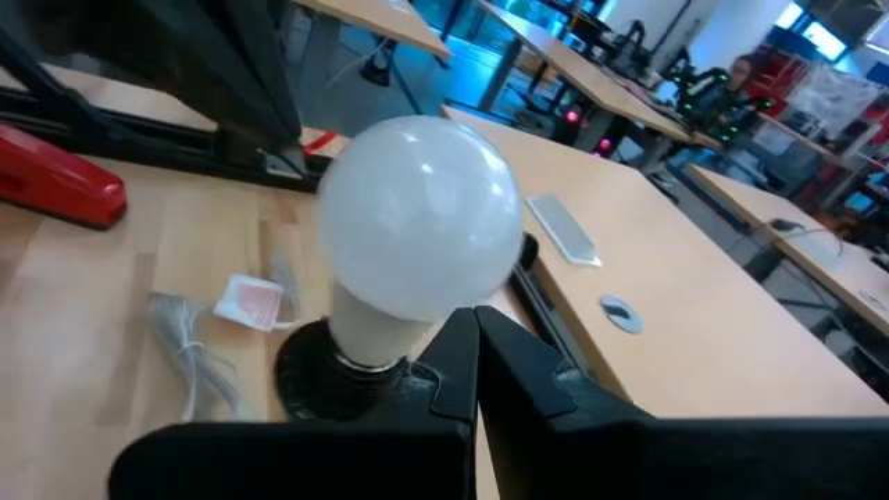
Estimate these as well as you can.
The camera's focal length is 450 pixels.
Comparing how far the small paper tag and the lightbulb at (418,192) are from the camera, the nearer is the lightbulb.
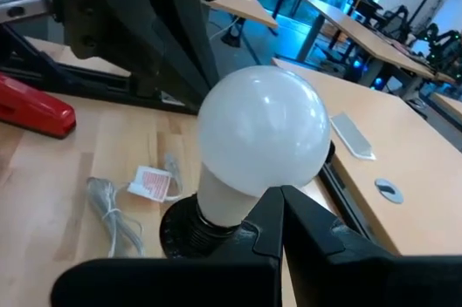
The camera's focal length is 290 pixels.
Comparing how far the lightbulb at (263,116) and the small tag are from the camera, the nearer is the lightbulb.
